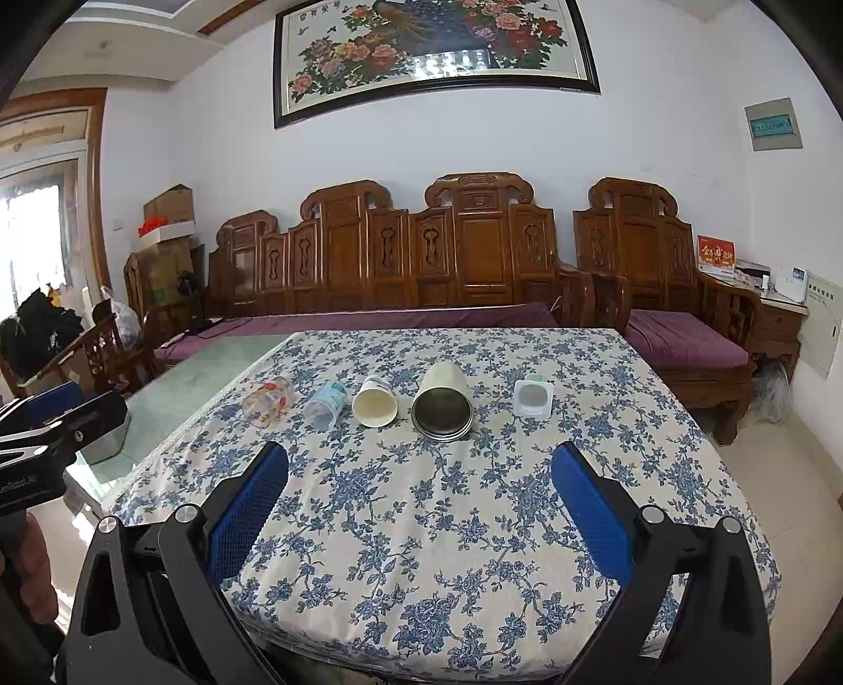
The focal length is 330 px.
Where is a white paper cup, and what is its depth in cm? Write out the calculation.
Position in the image: (374, 402)
Edges: (357, 392), (395, 417)
Apparent size = sqrt((395 - 357)**2 + (417 - 392)**2) = 45 px
Physical size ~ 7.5 cm
Depth = focal length * physical size / apparent size = 330 * 7.5 / 45 = 55.0 cm
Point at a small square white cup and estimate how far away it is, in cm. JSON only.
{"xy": [533, 397], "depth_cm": 49.7}
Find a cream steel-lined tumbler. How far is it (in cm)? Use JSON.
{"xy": [443, 400], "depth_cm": 48.9}
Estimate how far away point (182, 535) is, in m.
0.056
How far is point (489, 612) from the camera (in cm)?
22.7
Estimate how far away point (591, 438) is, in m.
0.435
